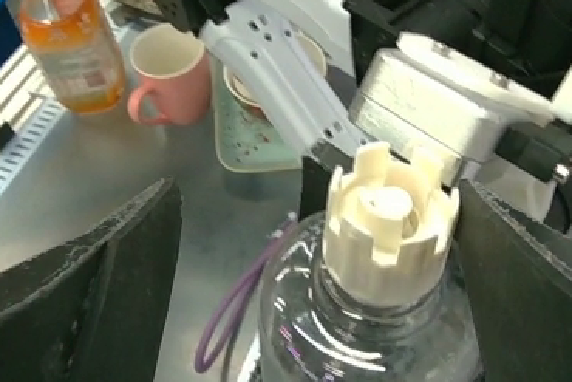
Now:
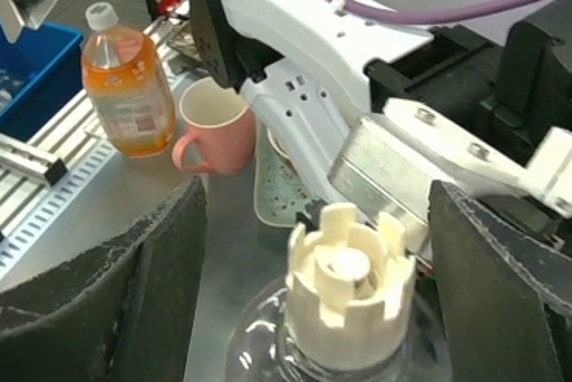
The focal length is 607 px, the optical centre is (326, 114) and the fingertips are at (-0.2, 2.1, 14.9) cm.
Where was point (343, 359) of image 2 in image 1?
[393, 295]
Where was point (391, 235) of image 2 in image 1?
[431, 171]
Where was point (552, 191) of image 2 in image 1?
out of view
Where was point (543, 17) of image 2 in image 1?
out of view
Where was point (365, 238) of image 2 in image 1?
[405, 176]
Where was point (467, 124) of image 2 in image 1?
[471, 55]
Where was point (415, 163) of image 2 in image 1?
[443, 96]
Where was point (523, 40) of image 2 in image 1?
out of view
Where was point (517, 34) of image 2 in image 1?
out of view
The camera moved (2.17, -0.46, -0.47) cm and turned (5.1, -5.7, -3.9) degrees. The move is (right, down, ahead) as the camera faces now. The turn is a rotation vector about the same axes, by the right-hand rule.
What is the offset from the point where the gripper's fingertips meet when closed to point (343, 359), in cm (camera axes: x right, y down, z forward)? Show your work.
Same point in image 1: (393, 295)
Lens distortion: small
With the camera's turn undone = (393, 295) rotated by (-5.1, 5.7, 3.9) degrees = (443, 365)
Shift in x = 443 - 343 = 100 px
Pixels from centre = 443 - 326 = 117 px
Depth = (focal length * move right - pixels from centre * move ahead) / shift = (607 * 2.17 - 117 * (-0.47)) / 100 = (1317.19 - (-54.99)) / 100 = 1372.18 / 100 = 13.7 cm
Right of the camera = (x - centre x) * depth / focal length = (343 - 326) * 13.7 / 607 = 0.4 cm
Down from the camera = (y - centre y) * depth / focal length = (359 - 114) * 13.7 / 607 = 5.5 cm
From the fingertips = (right, down, depth) - fingertips = (0.4, 5.5, 13.7) - (-0.2, 2.1, 14.9) = (0.6, 3.4, -1.2) cm
Between the fingers? maybe
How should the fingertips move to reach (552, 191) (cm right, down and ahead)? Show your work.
Same point in image 1: out of view, so can't triangulate
Depth by eye ≈ 14.9 cm
Right of the camera = (x - centre x) * depth / focal length = (552 - 326) * 14.9 / 607 = 5.5 cm
Down from the camera = (y - centre y) * depth / focal length = (191 - 114) * 14.9 / 607 = 1.9 cm
From the fingertips = (right, down, depth) - fingertips = (5.5, 1.9, 14.9) - (-0.2, 2.1, 14.9) = (5.7, -0.2, 0.0) cm
Between the fingers? no
